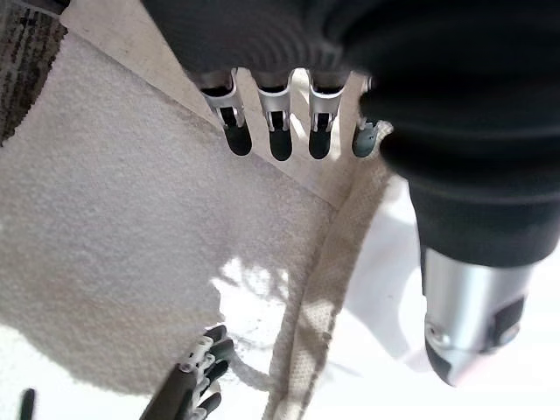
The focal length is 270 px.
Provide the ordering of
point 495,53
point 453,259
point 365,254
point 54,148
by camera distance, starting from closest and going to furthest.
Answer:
point 495,53
point 453,259
point 365,254
point 54,148

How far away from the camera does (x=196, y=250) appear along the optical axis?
0.279 metres

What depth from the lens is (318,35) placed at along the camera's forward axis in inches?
2.28

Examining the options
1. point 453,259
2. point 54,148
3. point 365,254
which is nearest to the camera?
point 453,259

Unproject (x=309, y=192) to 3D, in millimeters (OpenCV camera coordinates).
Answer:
(24, -35, 285)

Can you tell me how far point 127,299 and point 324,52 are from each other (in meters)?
0.291

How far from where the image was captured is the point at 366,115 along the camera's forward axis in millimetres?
70

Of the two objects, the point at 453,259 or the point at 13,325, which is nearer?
the point at 453,259

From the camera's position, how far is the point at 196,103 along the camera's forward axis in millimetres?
277

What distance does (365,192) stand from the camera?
253 mm

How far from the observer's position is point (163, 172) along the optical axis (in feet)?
0.909

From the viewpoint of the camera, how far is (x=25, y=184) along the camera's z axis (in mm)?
267

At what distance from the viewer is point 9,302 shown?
0.264 meters

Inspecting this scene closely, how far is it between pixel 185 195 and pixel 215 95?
17.6 centimetres

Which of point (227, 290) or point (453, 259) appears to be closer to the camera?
point (453, 259)

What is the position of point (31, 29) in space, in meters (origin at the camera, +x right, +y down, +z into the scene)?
(-0.327, -0.252, 0.342)

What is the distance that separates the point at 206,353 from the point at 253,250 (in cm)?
10.2

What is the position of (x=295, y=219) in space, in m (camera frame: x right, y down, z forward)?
(0.009, -0.007, 0.285)

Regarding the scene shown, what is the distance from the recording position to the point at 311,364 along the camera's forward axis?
253 millimetres

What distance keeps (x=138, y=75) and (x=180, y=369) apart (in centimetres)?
27.5

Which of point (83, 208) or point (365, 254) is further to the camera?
point (83, 208)

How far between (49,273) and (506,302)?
0.349m
